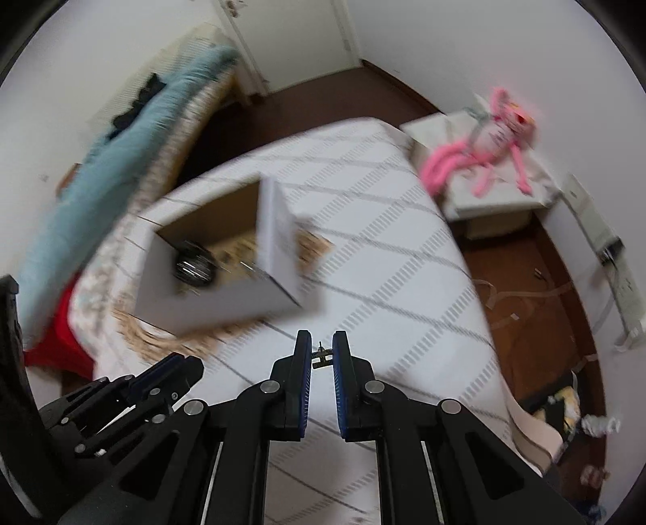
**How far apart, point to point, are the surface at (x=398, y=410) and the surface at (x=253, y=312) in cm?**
approx. 18.7 cm

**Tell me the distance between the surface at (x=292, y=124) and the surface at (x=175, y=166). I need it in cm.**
approx. 85.7 cm

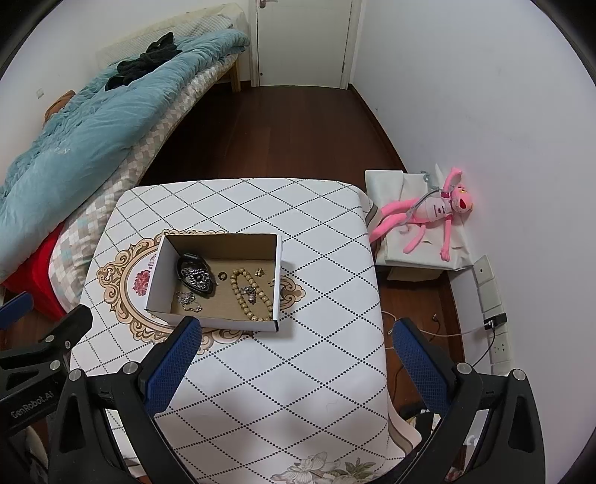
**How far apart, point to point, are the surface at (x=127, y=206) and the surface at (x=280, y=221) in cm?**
approx. 37.0 cm

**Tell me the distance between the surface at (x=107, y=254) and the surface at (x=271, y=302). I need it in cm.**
approx. 36.7 cm

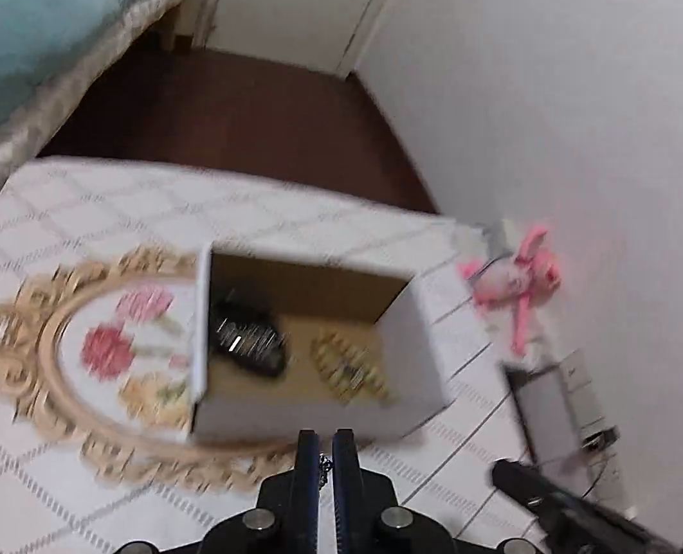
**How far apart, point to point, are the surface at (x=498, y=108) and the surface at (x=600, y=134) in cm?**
approx. 40.3 cm

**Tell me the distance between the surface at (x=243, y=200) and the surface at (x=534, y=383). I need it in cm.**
approx. 83.6 cm

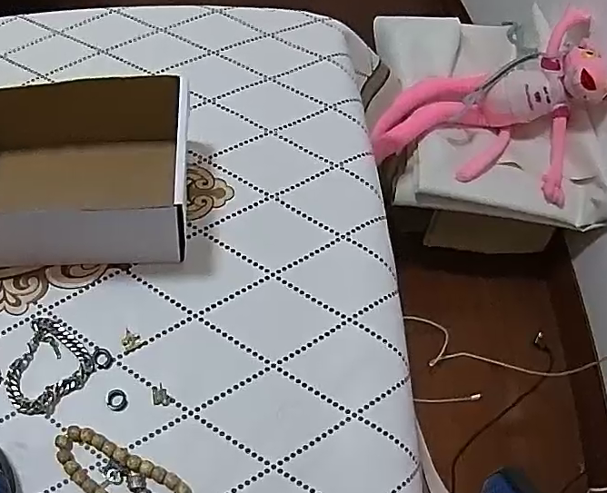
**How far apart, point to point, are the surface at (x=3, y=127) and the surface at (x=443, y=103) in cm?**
approx. 66.3 cm

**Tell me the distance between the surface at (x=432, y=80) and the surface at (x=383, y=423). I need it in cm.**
approx. 66.9 cm

